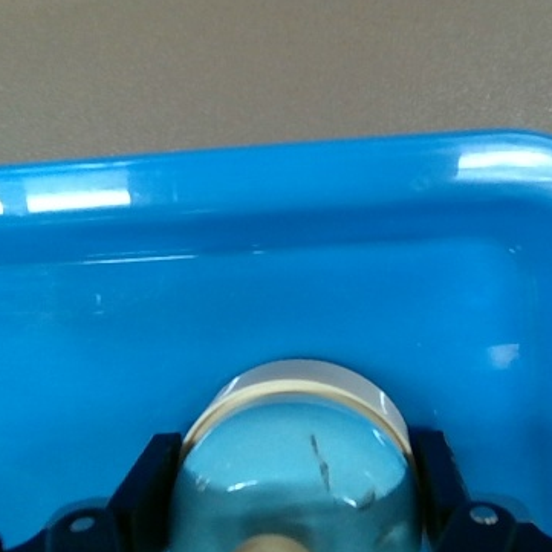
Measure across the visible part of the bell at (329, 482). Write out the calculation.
Actual size ≈ 5.3 cm
Edges: (175, 482), (416, 482)
Size in pixels = 416 - 175 = 241 px
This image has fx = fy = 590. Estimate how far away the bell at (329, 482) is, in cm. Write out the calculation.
Depth = focal length · actual size / size in pixels = 590 · 5.3 / 241 = 13.0 cm
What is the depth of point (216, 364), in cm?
15.8
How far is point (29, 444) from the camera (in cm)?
16.4
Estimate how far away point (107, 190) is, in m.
0.126
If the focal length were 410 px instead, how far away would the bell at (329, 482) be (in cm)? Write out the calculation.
Depth = focal length · actual size / size in pixels = 410 · 5.3 / 241 = 9.0 cm
